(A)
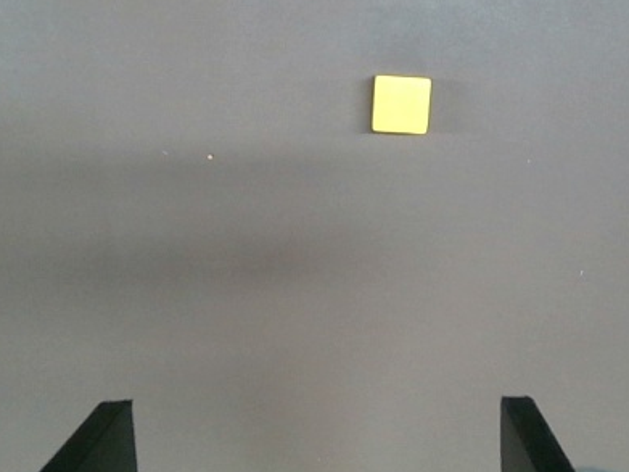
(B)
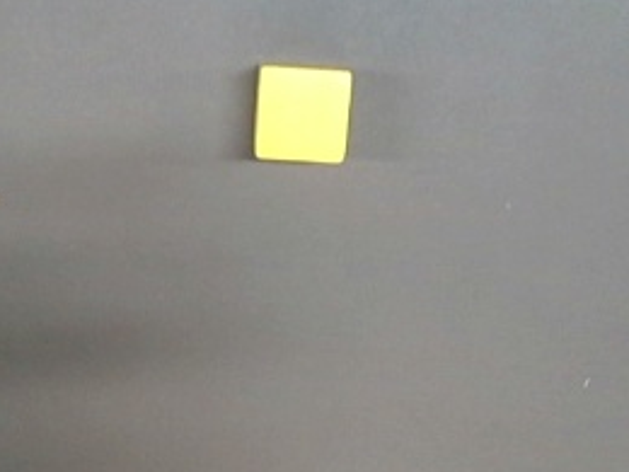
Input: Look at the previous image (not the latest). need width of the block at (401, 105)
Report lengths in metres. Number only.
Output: 0.05
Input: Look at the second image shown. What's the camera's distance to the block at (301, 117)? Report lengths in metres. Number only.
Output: 0.51
